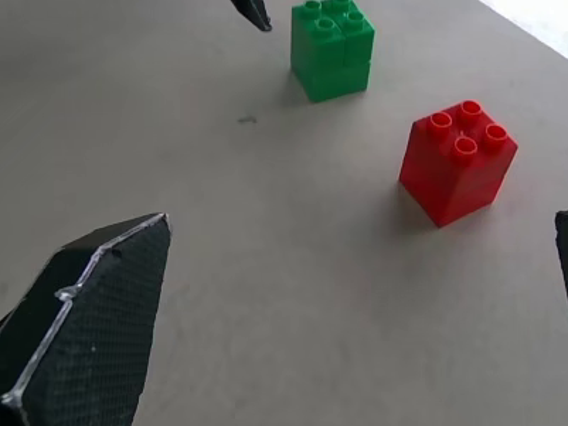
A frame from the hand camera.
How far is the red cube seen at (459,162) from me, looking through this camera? The estimated depth of the red cube seen at (459,162) from the camera is 19.7 cm.
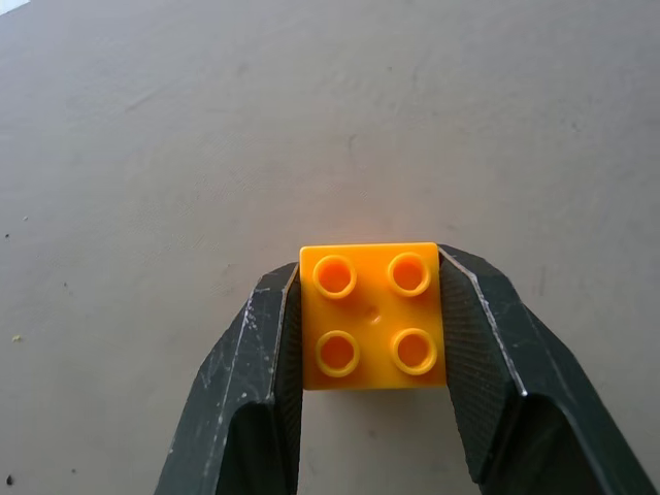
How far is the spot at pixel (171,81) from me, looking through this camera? The estimated depth of the spot at pixel (171,81) from the camera is 13.8 cm.
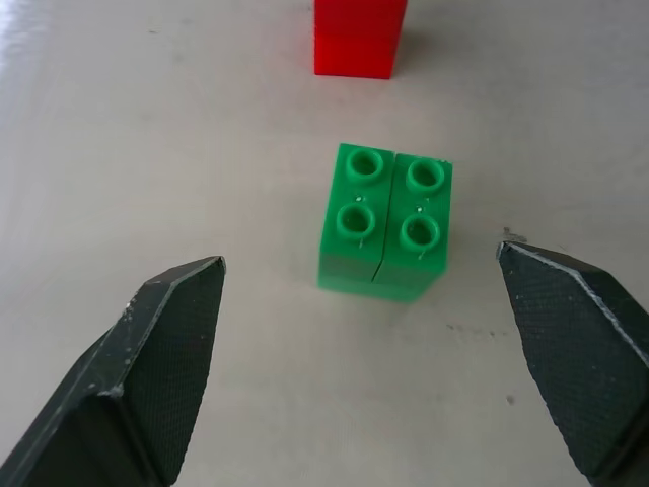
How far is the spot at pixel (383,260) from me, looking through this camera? The estimated depth of the spot at pixel (383,260) from the camera is 10.1 cm.
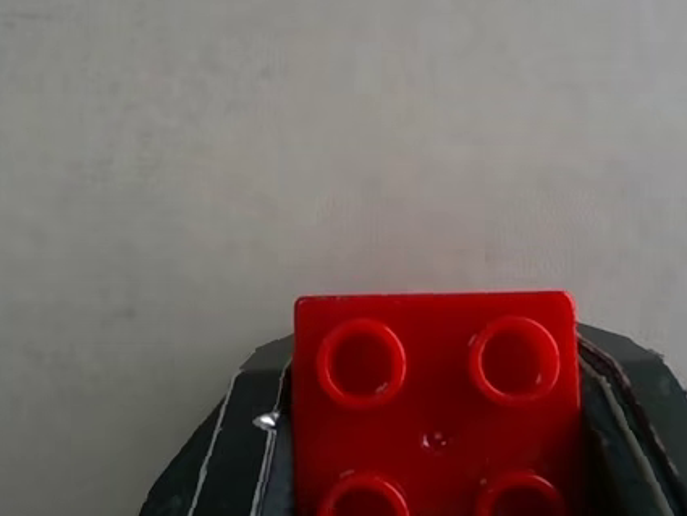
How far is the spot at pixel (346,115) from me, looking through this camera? The estimated depth of the spot at pixel (346,115) from the camera is 11.3 cm.
